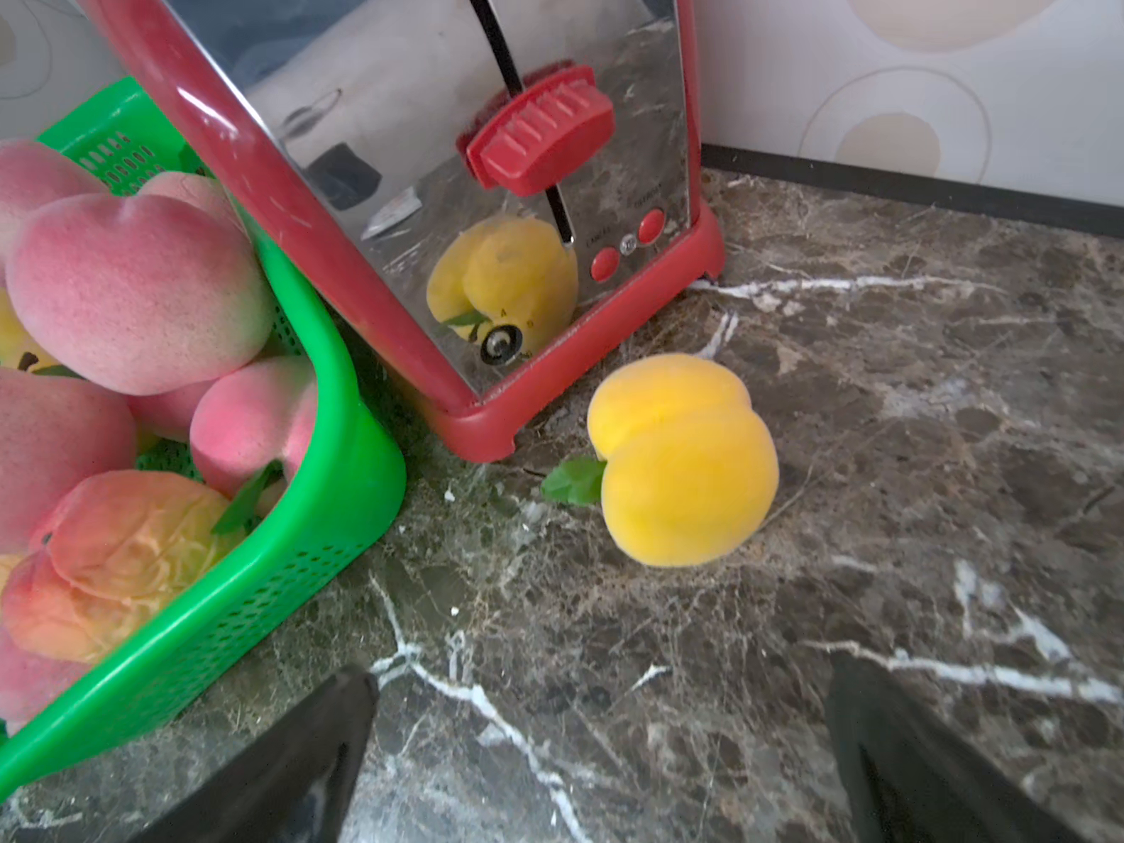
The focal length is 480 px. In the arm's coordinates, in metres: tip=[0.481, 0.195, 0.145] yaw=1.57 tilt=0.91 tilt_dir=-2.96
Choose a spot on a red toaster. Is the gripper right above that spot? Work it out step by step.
Red toaster: at (382, 234)
Going straight down, the gripper lands at: (671, 663)
Offset right in the image ≈ -0.069 m
Offset up in the image ≈ 0.113 m
Image right, in the arm's axes = (cos(yaw), sin(yaw)) = (cos(1.57), sin(1.57)) = (0.001, 1.000)
Image up, in the arm's axes = (-sin(yaw), cos(yaw)) = (-1.000, 0.001)
Move = offset right * image right + offset up * image up = -0.069 * (0.001, 1.000) + 0.113 * (-1.000, 0.001) = (-0.113, -0.069) m
Goal = tip + move = (0.481, 0.195) + (-0.113, -0.069) = (0.368, 0.126) m
Distance to move = sqrt((-0.113)^2 + (-0.069)^2) = 0.132 m
Lined up (within 0.02 m)? 0.132 >= 0.02, so no
